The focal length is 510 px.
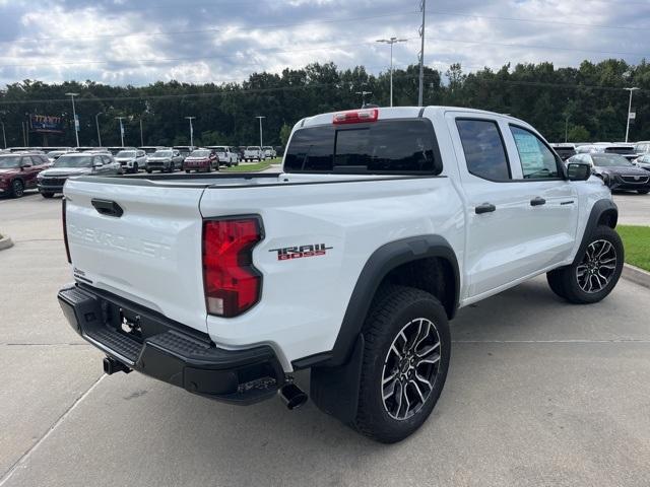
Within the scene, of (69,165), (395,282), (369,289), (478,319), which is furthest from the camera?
(69,165)

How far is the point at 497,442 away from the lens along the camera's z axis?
2.98 meters

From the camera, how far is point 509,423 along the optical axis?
3182 millimetres

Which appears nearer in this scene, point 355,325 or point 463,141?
point 355,325

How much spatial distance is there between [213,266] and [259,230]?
0.83ft

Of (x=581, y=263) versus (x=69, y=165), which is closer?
(x=581, y=263)

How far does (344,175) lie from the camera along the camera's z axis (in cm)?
412

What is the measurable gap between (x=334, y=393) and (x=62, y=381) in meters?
2.37

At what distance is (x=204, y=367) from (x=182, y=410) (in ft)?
4.77

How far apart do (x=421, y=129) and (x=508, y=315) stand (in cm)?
259

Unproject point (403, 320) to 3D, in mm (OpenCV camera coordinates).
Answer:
(443, 431, 2848)

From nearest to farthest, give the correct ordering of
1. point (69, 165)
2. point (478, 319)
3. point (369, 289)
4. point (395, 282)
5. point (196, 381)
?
point (196, 381)
point (369, 289)
point (395, 282)
point (478, 319)
point (69, 165)

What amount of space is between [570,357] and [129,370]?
11.1 feet

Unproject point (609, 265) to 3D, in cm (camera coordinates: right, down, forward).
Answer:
(311, 24, 554)

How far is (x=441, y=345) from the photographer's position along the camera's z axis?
3217 millimetres

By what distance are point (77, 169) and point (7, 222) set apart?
23.5 ft

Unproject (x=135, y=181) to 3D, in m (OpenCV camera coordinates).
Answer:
(-1.01, -0.33, 2.69)

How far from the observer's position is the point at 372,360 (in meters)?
2.69

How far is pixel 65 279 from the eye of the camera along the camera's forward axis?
693 centimetres

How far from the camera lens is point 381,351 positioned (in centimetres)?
273

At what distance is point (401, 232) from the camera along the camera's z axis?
2.92 metres

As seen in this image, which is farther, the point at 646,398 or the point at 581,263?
the point at 581,263

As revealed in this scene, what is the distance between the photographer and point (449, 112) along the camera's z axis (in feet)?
12.2
